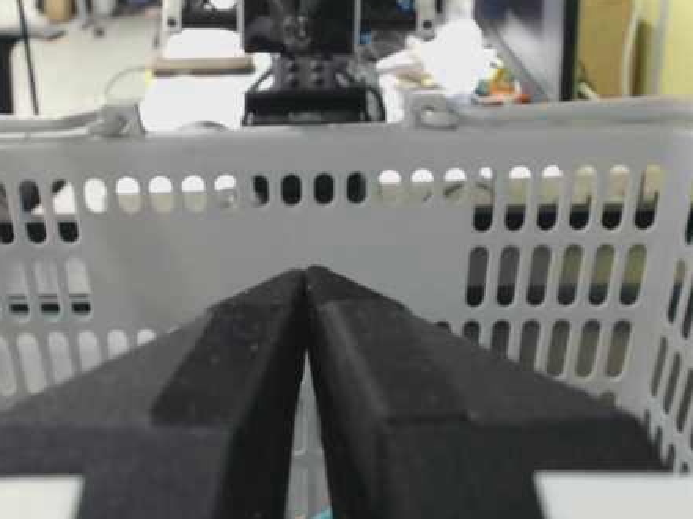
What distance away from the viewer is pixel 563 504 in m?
0.081

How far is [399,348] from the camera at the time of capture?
0.112 metres

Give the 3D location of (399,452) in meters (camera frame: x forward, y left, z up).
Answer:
(0.087, -0.005, -0.016)

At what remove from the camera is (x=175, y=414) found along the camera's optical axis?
0.090m

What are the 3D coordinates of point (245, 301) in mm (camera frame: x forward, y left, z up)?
(134, 13, -6)

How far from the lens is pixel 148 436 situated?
0.085m

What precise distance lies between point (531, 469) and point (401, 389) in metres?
0.019

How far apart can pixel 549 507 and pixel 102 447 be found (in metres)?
0.036

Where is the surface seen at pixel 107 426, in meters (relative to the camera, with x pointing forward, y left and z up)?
(0.087, 0.021, -0.014)

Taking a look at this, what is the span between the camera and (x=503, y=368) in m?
0.106

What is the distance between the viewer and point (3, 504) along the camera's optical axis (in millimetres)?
79

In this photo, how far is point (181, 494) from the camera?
8.1 cm

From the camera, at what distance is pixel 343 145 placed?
43.4 cm

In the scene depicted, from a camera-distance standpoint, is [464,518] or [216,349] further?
[216,349]

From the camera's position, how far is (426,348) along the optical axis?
0.111 m
